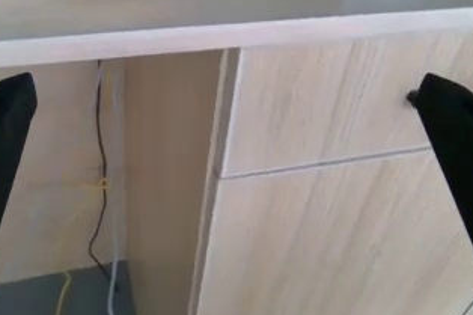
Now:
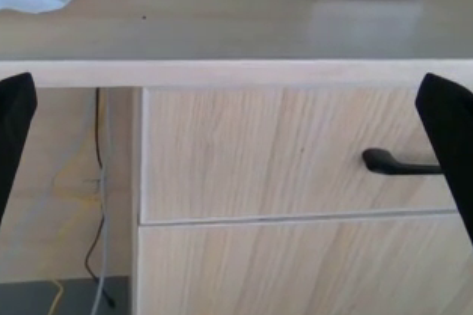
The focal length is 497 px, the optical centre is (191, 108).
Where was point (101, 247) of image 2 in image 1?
[110, 233]
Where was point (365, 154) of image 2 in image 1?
[409, 96]
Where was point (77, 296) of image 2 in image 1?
[83, 284]
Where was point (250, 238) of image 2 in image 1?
[309, 183]
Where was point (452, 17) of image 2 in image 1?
out of view
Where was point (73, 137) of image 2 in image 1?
[77, 126]
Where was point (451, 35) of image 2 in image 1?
out of view
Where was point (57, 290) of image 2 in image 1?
[65, 280]
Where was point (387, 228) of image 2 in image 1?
[419, 162]
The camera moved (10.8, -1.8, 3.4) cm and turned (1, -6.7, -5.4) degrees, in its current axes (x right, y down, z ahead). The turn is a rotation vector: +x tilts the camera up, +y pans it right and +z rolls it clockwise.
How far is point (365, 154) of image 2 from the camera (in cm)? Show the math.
Same point in image 1: (409, 96)
Lens distortion: small
With the camera's turn undone = (409, 96) rotated by (-1, 6.7, 5.4) degrees = (482, 129)
Shift in x = 482 - 365 = 117 px
Pixels from centre = 482 - 191 = 291 px
Depth = (focal length * move right - pixels from centre * move ahead) / shift = (497 * 10.8 - 291 * 3.4) / 117 = (5367.6 - 989.4) / 117 = 4378.2 / 117 = 37.4 cm
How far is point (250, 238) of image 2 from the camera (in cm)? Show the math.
Same point in image 1: (309, 183)
Lens distortion: small
With the camera's turn undone = (309, 183) rotated by (-1, 6.7, 5.4) degrees = (364, 209)
Shift in x = 364 - 250 = 114 px
Pixels from centre = 364 - 191 = 173 px
Depth = (focal length * move right - pixels from centre * move ahead) / shift = (497 * 10.8 - 173 * 3.4) / 114 = (5367.6 - 588.2) / 114 = 4779.4 / 114 = 41.9 cm
